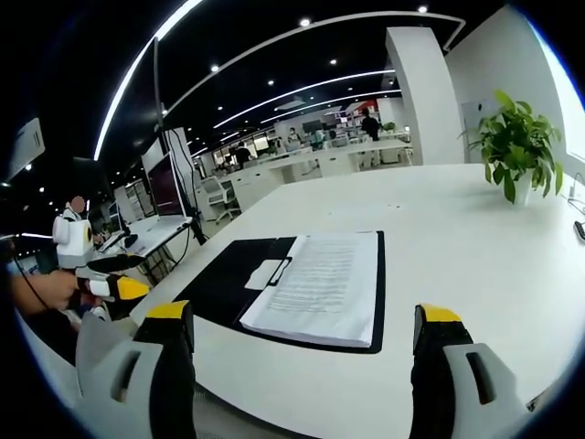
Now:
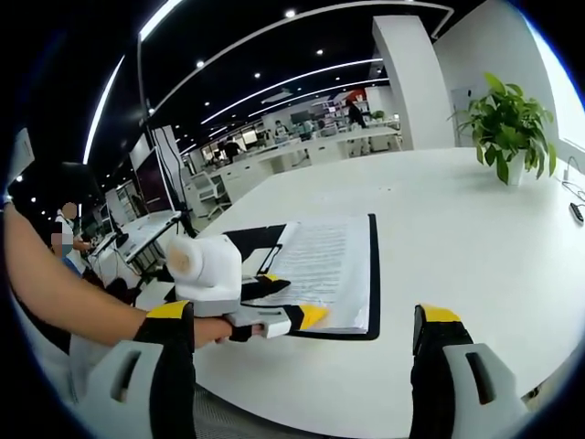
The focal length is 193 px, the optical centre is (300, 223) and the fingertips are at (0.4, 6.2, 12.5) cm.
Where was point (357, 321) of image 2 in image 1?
[362, 335]
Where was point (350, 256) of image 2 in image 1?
[357, 272]
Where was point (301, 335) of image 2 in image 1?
[306, 346]
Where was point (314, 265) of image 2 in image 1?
[322, 279]
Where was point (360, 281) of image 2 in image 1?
[366, 296]
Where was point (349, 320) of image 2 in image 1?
[354, 333]
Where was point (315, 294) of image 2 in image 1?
[322, 305]
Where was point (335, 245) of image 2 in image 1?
[343, 261]
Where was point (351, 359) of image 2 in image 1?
[353, 370]
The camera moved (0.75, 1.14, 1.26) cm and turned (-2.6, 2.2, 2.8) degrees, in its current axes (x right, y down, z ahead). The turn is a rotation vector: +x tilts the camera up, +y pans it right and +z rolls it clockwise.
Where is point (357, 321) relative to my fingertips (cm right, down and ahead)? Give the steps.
Match in image 1: (362, 335)
Lens distortion: too large to triangulate
Depth by eye ≈ 21.1 cm
Right of the camera ≈ 7.1 cm
Down from the camera ≈ 12.2 cm
Offset = (right, down, depth) - fingertips = (7.1, 12.2, 21.1) - (0.4, 6.2, 12.5) = (6.7, 6.0, 8.6) cm
Between the fingers? no
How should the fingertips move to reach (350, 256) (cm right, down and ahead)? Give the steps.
Match in image 1: (357, 272)
Lens distortion: small
Corrected for the turn = (357, 272) rotated by (2.6, -2.2, -2.8) degrees = (351, 260)
Disparity in y = 260 - 256 = 4 px, too small to triangulate
Depth by eye ≈ 32.7 cm
Right of the camera ≈ 8.7 cm
Down from the camera ≈ 5.7 cm
Offset = (right, down, depth) - fingertips = (8.7, 5.7, 32.7) - (0.4, 6.2, 12.5) = (8.3, -0.5, 20.2) cm
Between the fingers? no
